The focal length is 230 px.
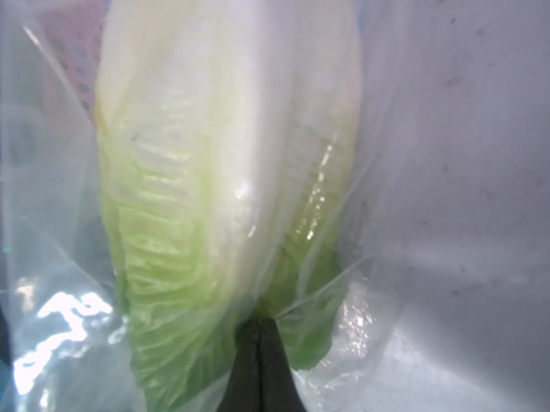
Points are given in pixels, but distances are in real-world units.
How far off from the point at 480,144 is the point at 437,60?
31 millimetres

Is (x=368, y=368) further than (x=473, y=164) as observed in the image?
Yes

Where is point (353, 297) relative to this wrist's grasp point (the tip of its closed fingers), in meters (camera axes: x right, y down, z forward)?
(0.042, -0.010, 0.014)

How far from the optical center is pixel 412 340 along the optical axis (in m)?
0.102

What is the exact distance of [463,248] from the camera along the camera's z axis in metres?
0.089

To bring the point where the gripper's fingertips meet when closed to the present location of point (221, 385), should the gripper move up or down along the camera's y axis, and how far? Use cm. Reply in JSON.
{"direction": "down", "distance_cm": 2.3}

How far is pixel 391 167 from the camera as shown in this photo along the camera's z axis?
9.9 centimetres

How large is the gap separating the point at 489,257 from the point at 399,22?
0.283 ft

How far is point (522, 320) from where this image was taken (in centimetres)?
8.2

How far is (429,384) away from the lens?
10.0 cm

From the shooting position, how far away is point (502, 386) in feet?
0.285

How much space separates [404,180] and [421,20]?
0.055 meters

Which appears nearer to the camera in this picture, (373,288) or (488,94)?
(488,94)

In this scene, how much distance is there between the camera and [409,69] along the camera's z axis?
3.60 inches

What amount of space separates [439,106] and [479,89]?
1.1 centimetres

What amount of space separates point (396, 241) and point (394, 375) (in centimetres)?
5.6

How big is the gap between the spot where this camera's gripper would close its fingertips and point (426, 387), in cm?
7.1

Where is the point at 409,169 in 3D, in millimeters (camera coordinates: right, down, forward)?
(53, -14, 96)

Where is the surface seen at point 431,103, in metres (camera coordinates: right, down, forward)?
(0.057, -0.035, 0.089)

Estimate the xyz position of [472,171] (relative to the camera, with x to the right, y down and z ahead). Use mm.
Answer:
(67, -11, 85)

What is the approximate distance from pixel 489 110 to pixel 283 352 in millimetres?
100

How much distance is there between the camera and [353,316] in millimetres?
111

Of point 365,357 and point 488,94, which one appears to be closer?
point 488,94

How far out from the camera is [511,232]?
0.266 feet
